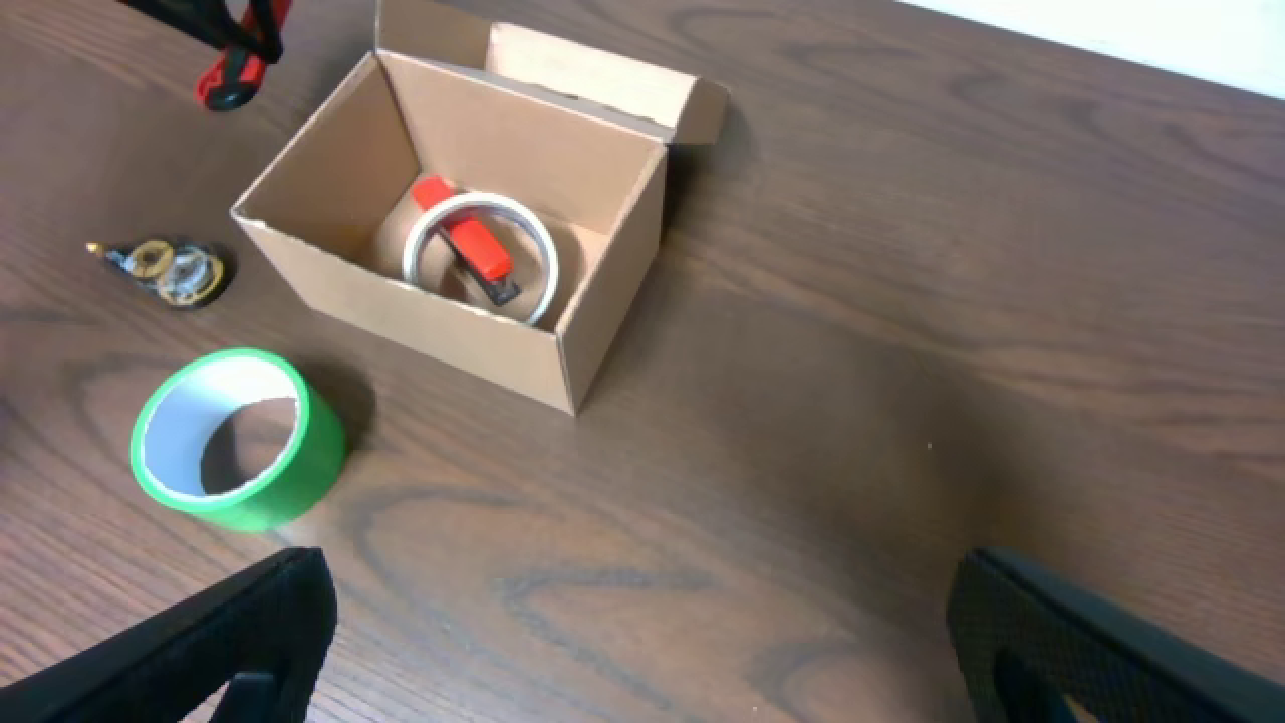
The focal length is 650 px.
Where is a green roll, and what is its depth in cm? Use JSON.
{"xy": [237, 378], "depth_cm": 36.8}
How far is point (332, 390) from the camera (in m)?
0.397
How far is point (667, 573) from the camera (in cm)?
35.2
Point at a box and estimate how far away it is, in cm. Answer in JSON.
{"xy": [478, 101], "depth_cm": 39.1}
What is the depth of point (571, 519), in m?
0.364
